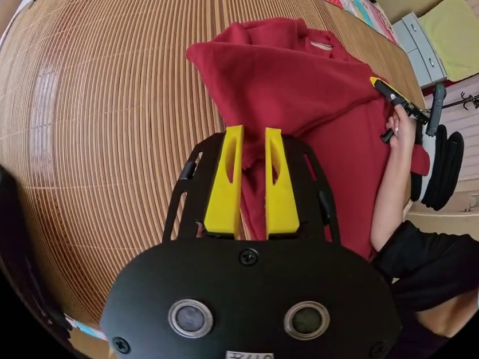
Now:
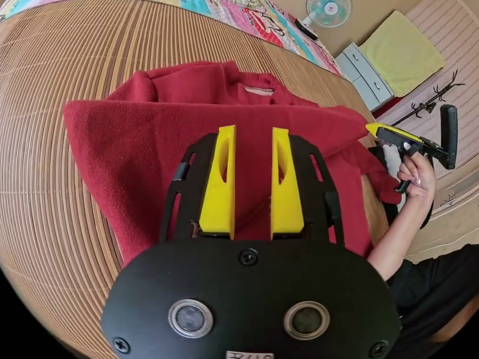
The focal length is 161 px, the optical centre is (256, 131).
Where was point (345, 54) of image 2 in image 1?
[403, 22]
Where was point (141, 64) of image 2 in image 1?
[234, 16]
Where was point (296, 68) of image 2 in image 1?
[353, 30]
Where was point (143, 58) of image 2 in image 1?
[234, 11]
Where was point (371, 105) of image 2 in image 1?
[422, 80]
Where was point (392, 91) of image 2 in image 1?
[445, 72]
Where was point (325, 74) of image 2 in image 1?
[381, 39]
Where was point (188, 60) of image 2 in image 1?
[268, 15]
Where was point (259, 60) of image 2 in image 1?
[322, 19]
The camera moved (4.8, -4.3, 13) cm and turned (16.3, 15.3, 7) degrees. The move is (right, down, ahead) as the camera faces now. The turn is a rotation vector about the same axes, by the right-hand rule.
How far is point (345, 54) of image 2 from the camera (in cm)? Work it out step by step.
Match in image 1: (403, 22)
Lens distortion: too large to triangulate
Depth by eye ≈ 241.6 cm
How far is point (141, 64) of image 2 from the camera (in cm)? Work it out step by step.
Match in image 1: (234, 16)
Lens distortion: too large to triangulate
Depth by eye ≈ 26.7 cm
